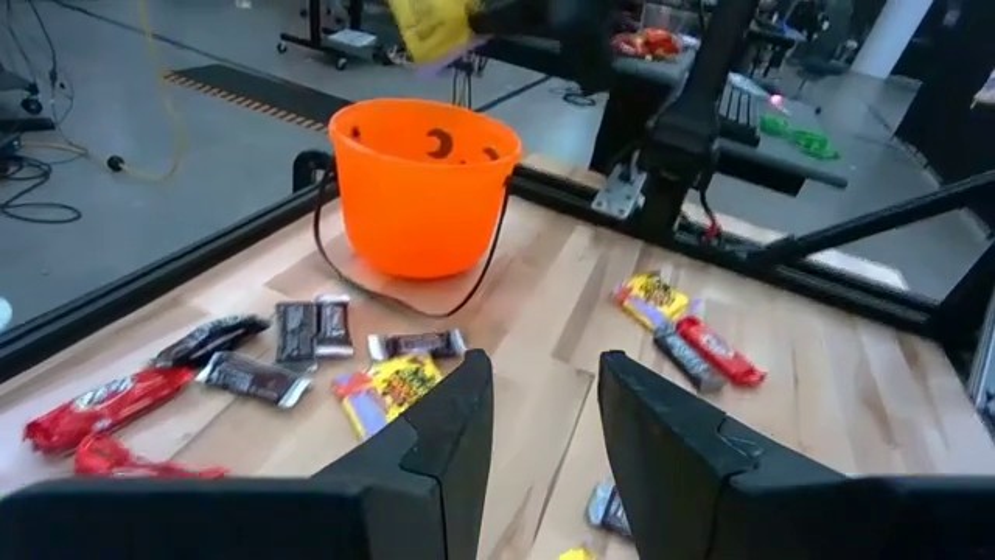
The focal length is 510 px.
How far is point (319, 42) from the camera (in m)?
4.146
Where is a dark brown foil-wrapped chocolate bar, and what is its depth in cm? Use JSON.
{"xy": [237, 374], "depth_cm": 36.5}
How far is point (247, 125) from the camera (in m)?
2.861
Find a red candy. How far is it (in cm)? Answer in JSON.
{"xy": [726, 360], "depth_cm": 47.8}
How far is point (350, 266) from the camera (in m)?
0.506
